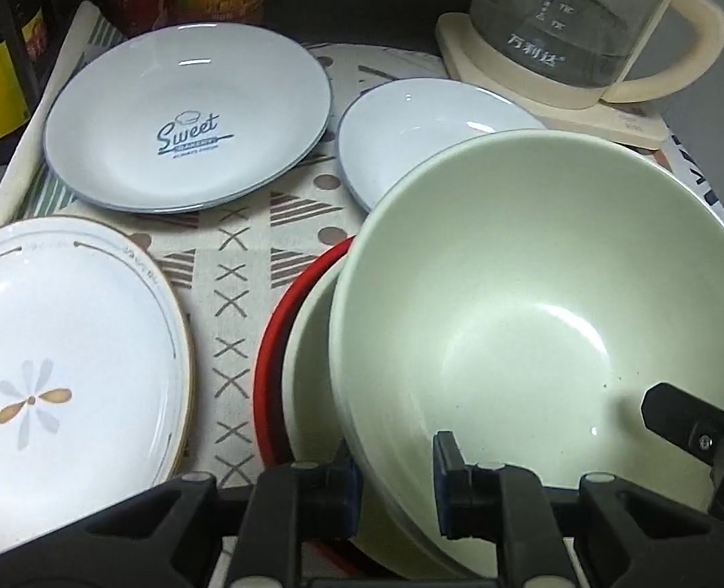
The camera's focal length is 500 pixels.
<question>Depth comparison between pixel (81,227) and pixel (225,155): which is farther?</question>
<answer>Pixel (225,155)</answer>
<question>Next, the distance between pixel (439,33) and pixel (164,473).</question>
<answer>Roughly 447 mm</answer>
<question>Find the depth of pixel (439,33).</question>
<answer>Roughly 446 mm</answer>
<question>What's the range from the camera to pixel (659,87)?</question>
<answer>Roughly 374 mm</answer>
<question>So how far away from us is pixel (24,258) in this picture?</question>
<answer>Roughly 258 mm</answer>
